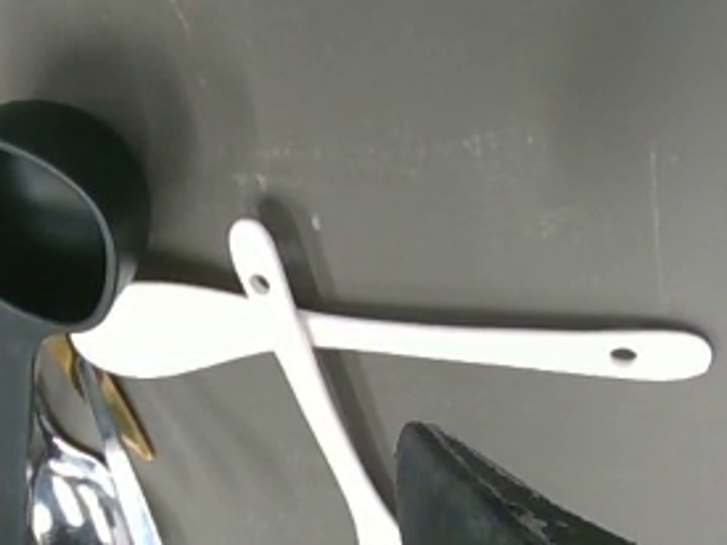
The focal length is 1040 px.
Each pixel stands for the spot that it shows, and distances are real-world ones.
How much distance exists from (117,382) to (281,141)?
0.084 meters

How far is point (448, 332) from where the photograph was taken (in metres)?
0.206

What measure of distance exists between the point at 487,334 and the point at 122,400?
96 millimetres

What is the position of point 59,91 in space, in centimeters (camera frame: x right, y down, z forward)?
(-6.4, -3.8, 21.1)

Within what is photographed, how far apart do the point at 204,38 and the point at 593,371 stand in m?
0.095

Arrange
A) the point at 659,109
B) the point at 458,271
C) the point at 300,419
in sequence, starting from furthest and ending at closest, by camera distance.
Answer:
the point at 300,419 > the point at 458,271 > the point at 659,109

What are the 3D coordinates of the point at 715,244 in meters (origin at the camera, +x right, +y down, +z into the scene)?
(0.058, -0.005, 0.187)

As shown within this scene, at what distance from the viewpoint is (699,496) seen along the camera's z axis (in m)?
0.213

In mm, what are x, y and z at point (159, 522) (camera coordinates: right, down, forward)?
(-54, 67, 271)

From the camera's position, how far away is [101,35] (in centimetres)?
20.2

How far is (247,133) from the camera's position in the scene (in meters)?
0.203

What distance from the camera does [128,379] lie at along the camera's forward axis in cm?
24.8

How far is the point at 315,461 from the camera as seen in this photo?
241 mm

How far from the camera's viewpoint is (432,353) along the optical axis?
0.686 ft

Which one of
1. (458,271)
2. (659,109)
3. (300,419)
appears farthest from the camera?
(300,419)

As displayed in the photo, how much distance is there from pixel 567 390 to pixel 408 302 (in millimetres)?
35

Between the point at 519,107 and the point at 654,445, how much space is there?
0.073 m

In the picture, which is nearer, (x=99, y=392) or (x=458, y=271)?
(x=458, y=271)

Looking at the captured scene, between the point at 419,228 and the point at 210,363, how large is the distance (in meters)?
0.058

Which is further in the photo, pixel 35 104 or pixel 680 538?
pixel 680 538

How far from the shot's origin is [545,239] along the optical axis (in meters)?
0.195

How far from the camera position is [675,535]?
0.721ft
